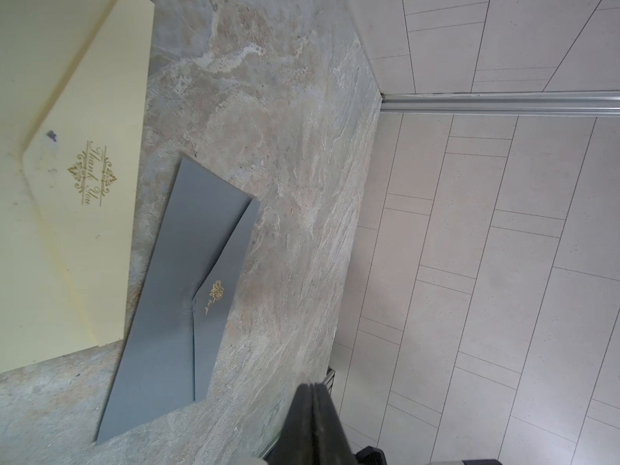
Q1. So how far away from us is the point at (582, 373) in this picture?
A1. 53.2 centimeters.

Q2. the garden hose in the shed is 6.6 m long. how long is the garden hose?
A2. the garden hose is 6.6 m long.

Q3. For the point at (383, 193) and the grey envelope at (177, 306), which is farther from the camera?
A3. The point at (383, 193).

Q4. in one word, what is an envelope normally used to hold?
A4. letters

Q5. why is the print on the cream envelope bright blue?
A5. the print on the cream envelope is actually gold, not blue.

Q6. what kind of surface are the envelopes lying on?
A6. a mottled, stone-look surface

